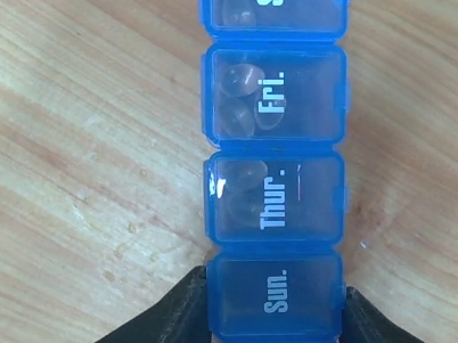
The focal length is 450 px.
Operator: Give your best guess for how wide the pill organizer near (276, 92) is.
Robot: approximately 0.028 meters
Operator: how long is the pill organizer near (276, 92)
Robot: approximately 0.040 meters
Operator: Estimate how far from the lens the blue pill-organizer strip near (274, 68) is.
Robot: approximately 0.123 meters
Operator: Can you tell how far the pill organizer near (276, 92) is from the camera?
Robot: approximately 0.124 meters
